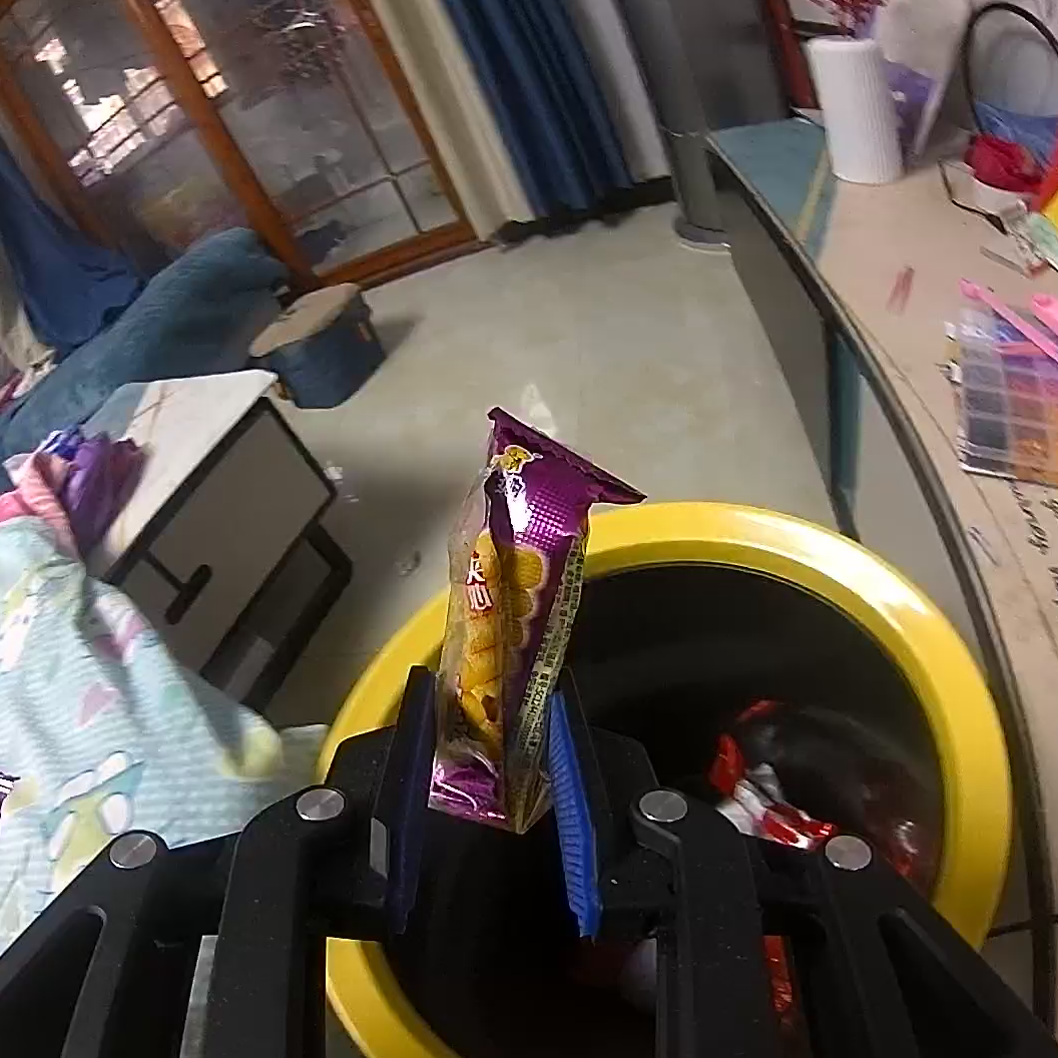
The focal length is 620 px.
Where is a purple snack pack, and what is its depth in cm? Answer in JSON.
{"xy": [520, 535], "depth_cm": 10.8}
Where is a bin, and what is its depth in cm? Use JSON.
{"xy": [708, 607], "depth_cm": 27.8}
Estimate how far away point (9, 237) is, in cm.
176.7
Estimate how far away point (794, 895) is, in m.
0.06
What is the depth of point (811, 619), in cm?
24.1
